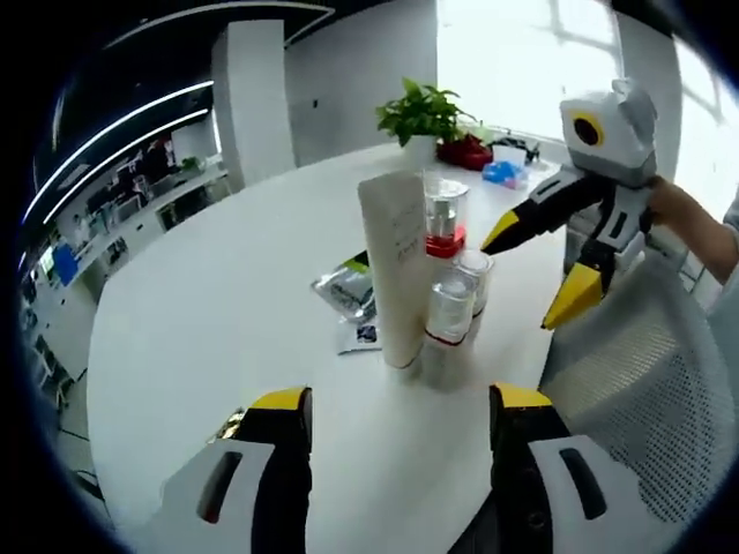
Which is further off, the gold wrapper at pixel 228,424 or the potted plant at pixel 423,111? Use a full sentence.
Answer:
In this photo, of the gold wrapper at pixel 228,424 and the potted plant at pixel 423,111, the more distant one is the potted plant.
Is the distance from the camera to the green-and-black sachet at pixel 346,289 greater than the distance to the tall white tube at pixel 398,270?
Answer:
Yes
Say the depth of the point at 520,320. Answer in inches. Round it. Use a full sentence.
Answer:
The distance from the camera to the point at 520,320 is 11 in.
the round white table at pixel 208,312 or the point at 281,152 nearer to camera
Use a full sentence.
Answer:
The nearer to the camera, of the round white table at pixel 208,312 and the point at 281,152, is the round white table at pixel 208,312.
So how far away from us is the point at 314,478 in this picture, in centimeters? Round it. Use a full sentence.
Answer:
The camera sees the point at 314,478 at a depth of 15 cm.
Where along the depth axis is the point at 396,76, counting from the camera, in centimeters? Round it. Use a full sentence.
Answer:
From where the picture was taken, the point at 396,76 is about 175 cm away.
